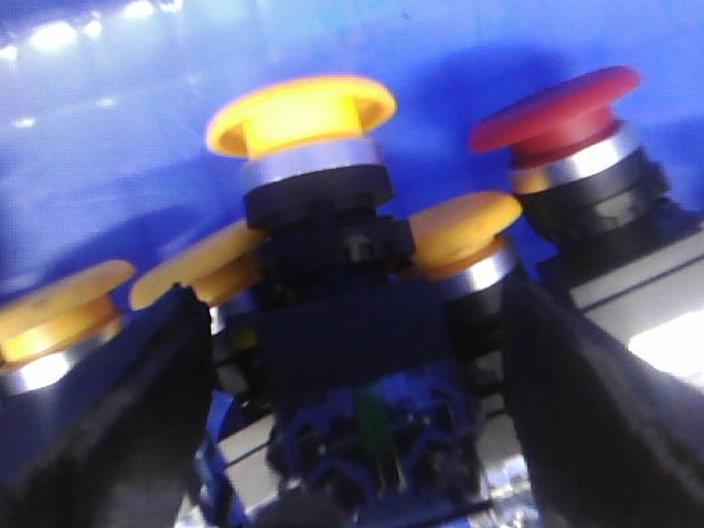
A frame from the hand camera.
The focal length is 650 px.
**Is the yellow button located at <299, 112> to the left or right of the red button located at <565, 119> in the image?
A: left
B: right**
A

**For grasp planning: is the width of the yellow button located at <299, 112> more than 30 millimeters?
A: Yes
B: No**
B

